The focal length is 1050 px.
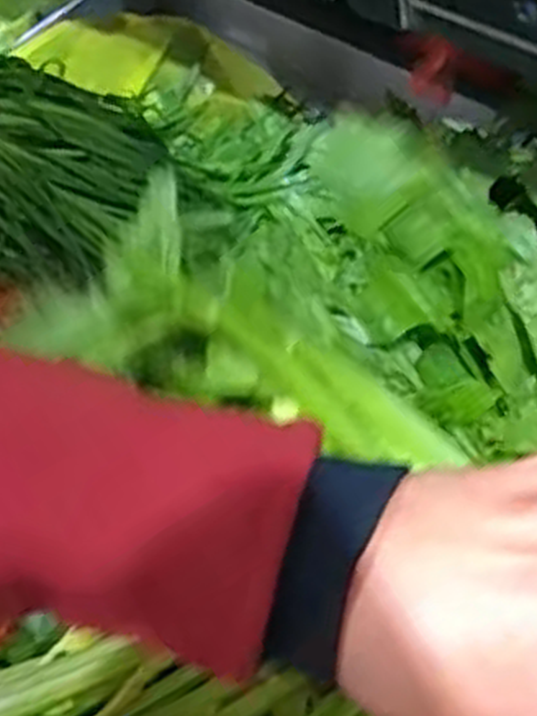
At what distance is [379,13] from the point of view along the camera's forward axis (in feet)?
1.853

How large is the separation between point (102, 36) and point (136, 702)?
2.183ft

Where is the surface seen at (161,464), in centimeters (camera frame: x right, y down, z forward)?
(-3.0, 3.0, 29.0)

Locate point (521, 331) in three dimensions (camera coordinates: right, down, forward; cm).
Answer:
(14.6, -1.5, 61.4)

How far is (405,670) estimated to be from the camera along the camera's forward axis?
260 millimetres

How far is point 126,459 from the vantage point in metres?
0.295

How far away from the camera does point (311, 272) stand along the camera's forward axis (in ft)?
2.336

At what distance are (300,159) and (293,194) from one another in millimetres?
44

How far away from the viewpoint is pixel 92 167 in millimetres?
671

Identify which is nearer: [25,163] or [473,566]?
[473,566]

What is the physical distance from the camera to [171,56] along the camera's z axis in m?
0.956

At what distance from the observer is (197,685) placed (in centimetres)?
59.3

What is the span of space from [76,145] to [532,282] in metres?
0.287

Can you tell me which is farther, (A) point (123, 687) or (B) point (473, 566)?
(A) point (123, 687)

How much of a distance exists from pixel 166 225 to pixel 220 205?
0.250 metres

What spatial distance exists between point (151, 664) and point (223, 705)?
4.7 cm

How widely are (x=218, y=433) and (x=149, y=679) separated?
0.347 meters

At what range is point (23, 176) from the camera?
2.023 ft

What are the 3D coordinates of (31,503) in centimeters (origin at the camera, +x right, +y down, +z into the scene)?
(-6.8, 4.2, 29.8)

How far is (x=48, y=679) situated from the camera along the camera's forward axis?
58.7 centimetres
